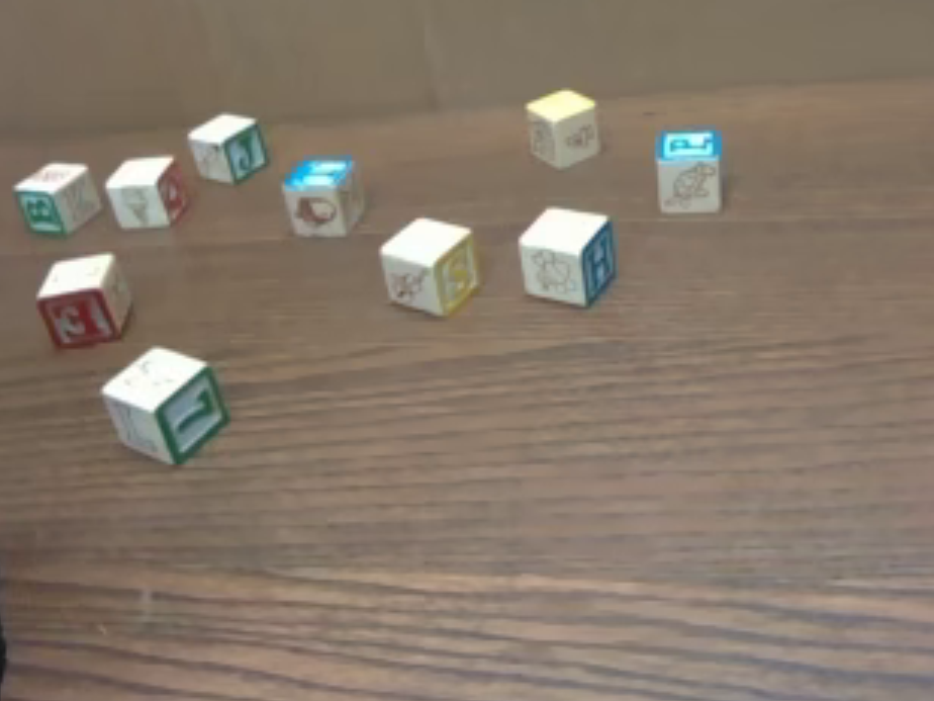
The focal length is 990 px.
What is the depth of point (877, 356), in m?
0.374
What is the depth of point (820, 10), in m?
0.580
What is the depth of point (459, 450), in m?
0.362
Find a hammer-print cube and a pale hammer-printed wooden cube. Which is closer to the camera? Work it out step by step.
Hammer-print cube: at (86, 292), depth ~ 44.5 cm
Pale hammer-printed wooden cube: at (162, 399), depth ~ 36.4 cm
Comparison: 36.4 < 44.5
Closer to the camera: pale hammer-printed wooden cube
